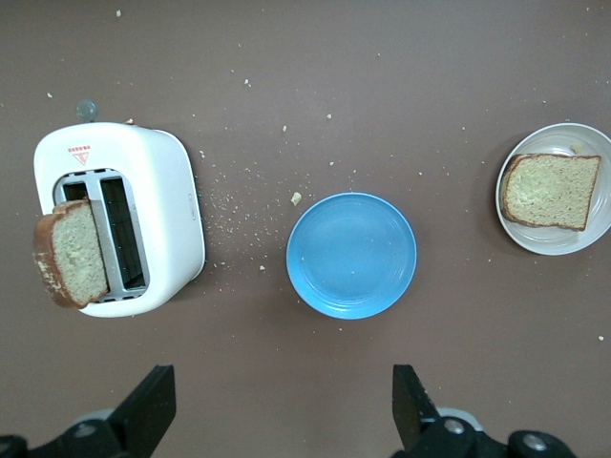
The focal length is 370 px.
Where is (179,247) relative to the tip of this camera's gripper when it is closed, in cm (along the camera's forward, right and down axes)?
(29.3, -14.9, -4.4)

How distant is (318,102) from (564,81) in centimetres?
36.9

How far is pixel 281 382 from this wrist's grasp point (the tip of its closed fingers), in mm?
496

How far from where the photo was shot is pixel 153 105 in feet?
1.773

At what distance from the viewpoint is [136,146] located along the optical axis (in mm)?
400

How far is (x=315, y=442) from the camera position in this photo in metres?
0.643

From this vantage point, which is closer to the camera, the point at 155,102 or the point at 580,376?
the point at 155,102

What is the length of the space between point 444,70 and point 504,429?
0.613m

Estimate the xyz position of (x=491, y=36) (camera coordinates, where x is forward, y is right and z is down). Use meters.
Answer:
(0.534, 0.266, -0.286)

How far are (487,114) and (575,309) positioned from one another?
35.7cm

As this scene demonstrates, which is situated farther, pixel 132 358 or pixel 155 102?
pixel 132 358

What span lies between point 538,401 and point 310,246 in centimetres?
48.5

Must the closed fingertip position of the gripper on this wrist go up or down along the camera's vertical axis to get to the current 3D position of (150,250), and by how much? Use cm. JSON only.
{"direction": "up", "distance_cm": 4.3}

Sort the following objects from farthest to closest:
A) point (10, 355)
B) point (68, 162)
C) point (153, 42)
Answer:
point (10, 355)
point (153, 42)
point (68, 162)

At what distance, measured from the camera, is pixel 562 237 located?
22.60 inches

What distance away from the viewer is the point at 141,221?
40.7cm

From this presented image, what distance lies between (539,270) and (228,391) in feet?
1.811

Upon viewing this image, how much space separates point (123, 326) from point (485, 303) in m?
0.593

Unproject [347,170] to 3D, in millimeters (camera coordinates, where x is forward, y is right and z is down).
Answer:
(563, 58, -95)

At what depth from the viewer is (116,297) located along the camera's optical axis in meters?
0.426

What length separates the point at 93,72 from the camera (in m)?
0.531

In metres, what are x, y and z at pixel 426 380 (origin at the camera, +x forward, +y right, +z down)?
(0.626, 0.200, 0.251)

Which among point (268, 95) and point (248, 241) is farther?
point (248, 241)

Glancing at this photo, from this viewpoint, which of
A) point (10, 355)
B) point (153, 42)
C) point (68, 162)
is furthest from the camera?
point (10, 355)

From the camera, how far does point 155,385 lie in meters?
0.131

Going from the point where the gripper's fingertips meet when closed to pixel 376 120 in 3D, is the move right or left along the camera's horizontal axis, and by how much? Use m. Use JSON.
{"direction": "right", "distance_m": 0.112}

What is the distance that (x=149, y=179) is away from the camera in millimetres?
407
